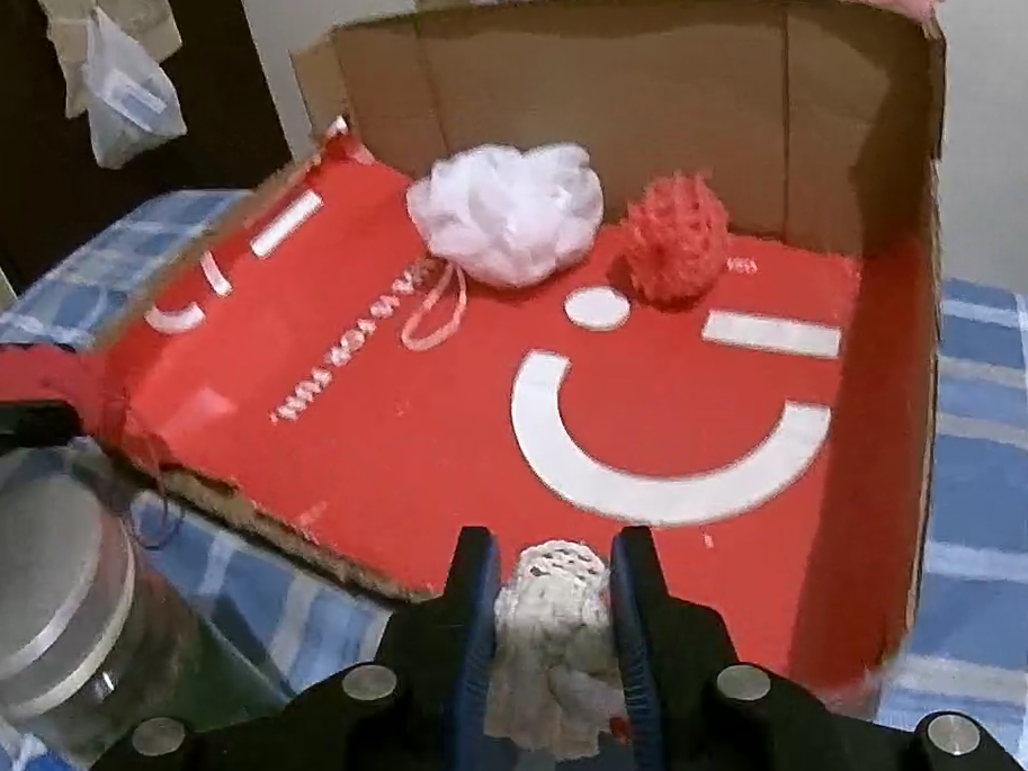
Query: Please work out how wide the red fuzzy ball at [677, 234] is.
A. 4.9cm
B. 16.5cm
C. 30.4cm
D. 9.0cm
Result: A
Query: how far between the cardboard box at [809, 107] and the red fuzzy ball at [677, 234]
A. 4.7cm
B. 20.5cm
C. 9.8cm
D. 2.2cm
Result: C
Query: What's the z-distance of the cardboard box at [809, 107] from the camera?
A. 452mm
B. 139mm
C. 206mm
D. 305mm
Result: D
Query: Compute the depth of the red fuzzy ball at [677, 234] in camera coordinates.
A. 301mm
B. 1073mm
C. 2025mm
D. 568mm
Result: A
